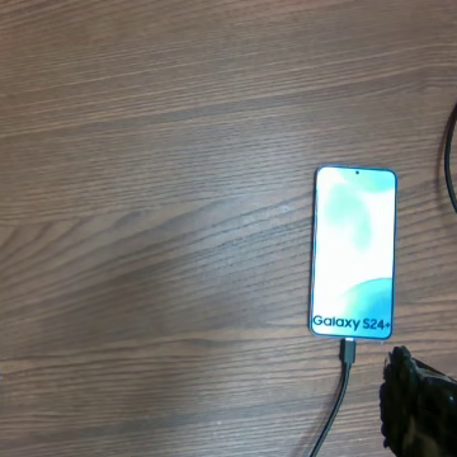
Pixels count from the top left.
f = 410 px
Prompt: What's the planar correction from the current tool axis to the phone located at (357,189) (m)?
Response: 0.15 metres to the right; 0.06 metres down

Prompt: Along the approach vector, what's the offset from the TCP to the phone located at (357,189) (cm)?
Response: approx. 29 centimetres

